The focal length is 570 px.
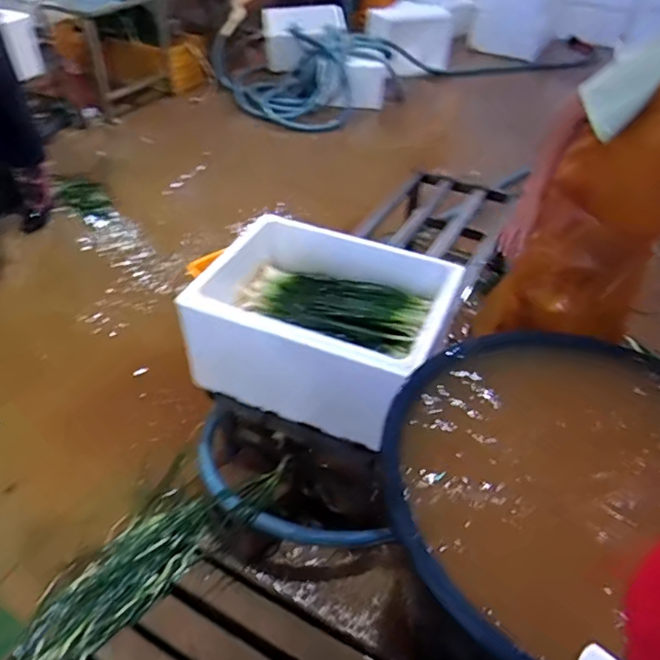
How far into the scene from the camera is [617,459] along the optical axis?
3.369 ft

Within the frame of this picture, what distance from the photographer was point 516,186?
2.143m

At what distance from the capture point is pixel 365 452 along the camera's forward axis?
1376 mm

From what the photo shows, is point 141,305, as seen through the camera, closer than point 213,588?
No

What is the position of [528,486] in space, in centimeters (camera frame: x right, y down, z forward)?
(34.8, 27.4, 100.4)

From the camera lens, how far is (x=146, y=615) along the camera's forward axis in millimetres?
1468

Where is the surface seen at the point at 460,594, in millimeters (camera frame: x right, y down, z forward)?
(190, 385, 836)

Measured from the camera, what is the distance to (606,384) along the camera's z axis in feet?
3.774

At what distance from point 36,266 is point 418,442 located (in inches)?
69.82

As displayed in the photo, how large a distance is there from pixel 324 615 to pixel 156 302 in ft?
4.011

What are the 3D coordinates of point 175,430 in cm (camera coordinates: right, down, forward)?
(-49.3, 32.3, 181.7)

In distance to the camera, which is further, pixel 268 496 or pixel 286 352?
pixel 268 496

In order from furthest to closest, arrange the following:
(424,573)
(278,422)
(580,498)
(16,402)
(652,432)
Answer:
(16,402) → (278,422) → (652,432) → (580,498) → (424,573)

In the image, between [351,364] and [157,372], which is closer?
[351,364]

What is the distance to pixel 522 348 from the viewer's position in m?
1.221

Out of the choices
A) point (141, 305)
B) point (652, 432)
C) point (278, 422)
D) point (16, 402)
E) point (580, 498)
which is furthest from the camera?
point (141, 305)

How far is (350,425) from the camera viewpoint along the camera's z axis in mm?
1351

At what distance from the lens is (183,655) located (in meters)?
1.391

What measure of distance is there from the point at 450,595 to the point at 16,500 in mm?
1418

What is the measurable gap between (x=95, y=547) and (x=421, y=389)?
3.831ft

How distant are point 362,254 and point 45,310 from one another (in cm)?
127.2

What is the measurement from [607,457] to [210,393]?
0.955 m

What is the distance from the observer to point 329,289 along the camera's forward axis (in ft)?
5.082
